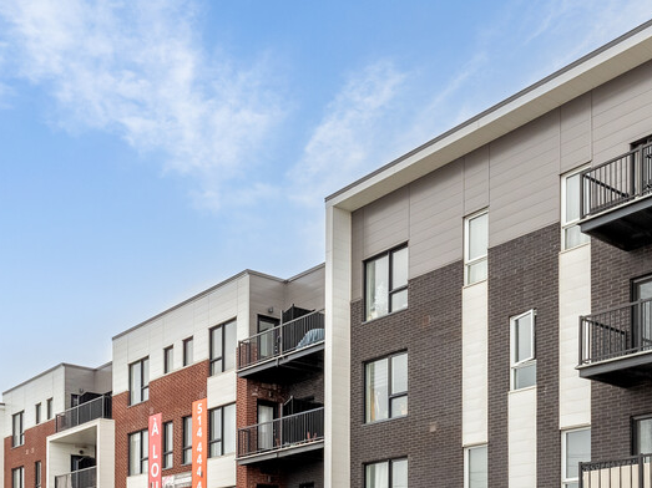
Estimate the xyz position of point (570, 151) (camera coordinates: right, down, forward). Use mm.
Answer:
(5758, -2197, 24365)

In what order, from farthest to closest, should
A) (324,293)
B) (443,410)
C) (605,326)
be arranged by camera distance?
1. (324,293)
2. (443,410)
3. (605,326)

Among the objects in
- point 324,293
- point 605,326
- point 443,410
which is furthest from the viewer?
point 324,293

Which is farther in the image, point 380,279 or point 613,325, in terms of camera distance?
point 380,279

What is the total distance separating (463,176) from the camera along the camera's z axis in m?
27.6

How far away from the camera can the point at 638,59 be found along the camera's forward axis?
73.9 feet

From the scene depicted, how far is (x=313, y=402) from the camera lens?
1350 inches

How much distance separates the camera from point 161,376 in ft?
134

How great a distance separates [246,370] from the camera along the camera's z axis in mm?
34425

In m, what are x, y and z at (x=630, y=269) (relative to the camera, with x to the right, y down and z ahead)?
(6.55, 0.54, 22.04)

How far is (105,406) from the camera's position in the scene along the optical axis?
45750 millimetres

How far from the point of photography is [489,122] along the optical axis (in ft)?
84.9

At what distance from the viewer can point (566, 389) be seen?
75.8ft

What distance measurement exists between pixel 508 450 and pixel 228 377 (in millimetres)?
14035

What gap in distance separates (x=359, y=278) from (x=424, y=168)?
14.3 ft

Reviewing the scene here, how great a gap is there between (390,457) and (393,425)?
89 centimetres

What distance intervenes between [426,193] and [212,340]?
12.1m

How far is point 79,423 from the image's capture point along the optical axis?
4827 centimetres

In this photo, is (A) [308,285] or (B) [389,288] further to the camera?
(A) [308,285]

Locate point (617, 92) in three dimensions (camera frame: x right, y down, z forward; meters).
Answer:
(6.59, -3.43, 23.33)

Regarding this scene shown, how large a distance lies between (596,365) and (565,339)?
298 centimetres

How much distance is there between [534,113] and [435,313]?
596 centimetres
